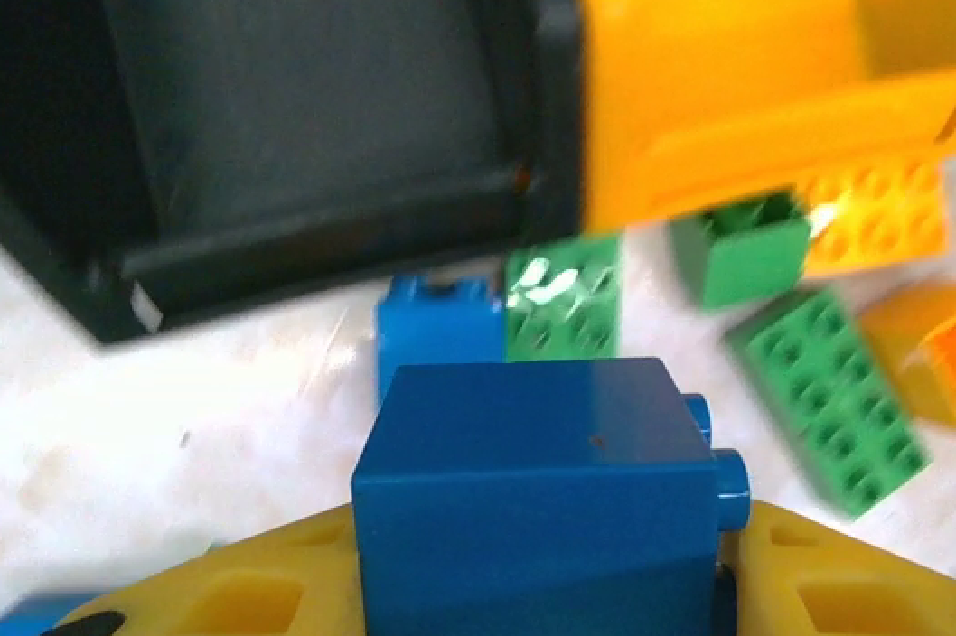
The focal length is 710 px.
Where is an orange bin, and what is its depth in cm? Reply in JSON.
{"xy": [801, 6], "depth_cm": 22.1}
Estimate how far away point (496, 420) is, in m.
0.083
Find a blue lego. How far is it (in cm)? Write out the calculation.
Pixel: (541, 521)
Opposite edges: (358, 540), (736, 530)
Span in the image = sqrt((736 - 358)**2 + (540 - 530)**2) = 378 px
Real span ~ 4.3 cm
Depth = focal length * real span / span in the image = 710 * 4.3 / 378 = 8.1 cm
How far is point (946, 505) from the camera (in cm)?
23.4
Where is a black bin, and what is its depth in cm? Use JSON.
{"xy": [279, 69], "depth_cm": 19.8}
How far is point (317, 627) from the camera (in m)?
0.064
